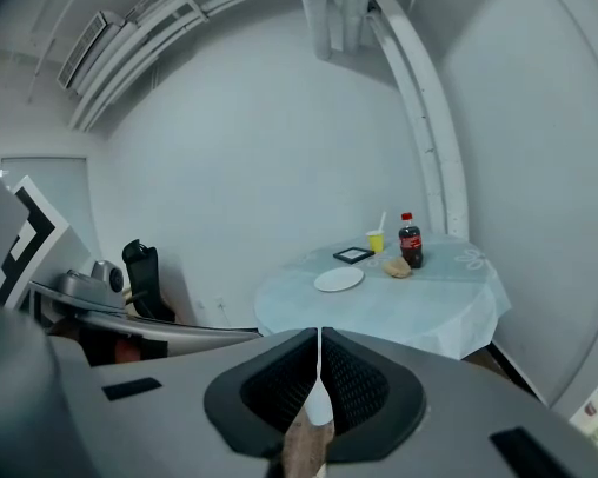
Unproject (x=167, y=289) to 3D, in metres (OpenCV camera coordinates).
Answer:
(-1.383, 0.510, 1.638)

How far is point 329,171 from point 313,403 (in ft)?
3.728

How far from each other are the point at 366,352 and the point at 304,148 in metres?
1.214

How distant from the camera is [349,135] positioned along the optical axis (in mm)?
1022

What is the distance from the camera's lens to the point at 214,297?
1.502 metres

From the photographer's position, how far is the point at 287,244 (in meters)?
1.248

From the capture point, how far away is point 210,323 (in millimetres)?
1591

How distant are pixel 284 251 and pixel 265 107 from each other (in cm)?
102.9

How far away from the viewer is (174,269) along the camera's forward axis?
5.088 feet

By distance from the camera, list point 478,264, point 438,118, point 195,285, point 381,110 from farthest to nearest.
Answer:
point 195,285
point 381,110
point 438,118
point 478,264

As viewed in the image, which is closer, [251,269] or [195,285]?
[251,269]

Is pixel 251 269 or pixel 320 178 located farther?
pixel 251 269

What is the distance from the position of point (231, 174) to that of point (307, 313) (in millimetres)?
1174

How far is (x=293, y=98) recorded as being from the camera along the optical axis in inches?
40.93

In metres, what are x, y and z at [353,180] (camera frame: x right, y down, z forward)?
(0.344, -0.376, 1.073)

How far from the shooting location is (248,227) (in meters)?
1.291

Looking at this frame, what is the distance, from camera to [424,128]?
0.601 metres

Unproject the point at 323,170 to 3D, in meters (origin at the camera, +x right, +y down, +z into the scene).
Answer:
(0.150, -0.446, 1.101)

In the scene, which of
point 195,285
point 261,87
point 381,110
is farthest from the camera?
point 195,285

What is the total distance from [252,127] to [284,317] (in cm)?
124.9

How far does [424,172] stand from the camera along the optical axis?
2.313ft

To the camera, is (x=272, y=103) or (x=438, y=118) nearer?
(x=438, y=118)

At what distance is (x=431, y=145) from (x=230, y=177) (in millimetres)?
1253
